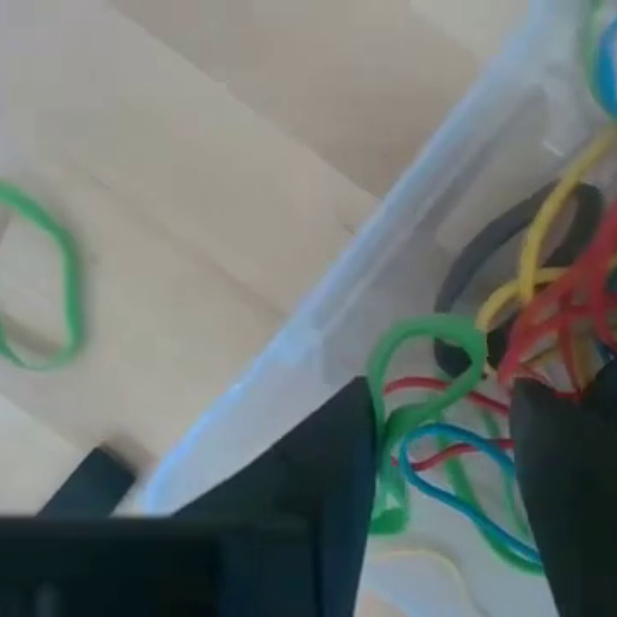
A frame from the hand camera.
Are the gripper and the bin @ (x=410, y=223) aligned to within 0.0098 m?
1: No
2: Yes
1: No
How far ahead along the tool axis is the bin @ (x=410, y=223) from the TCP?
1: 0.12 m
2: 0.07 m
3: 0.42 m
4: 0.23 m
2: 0.07 m
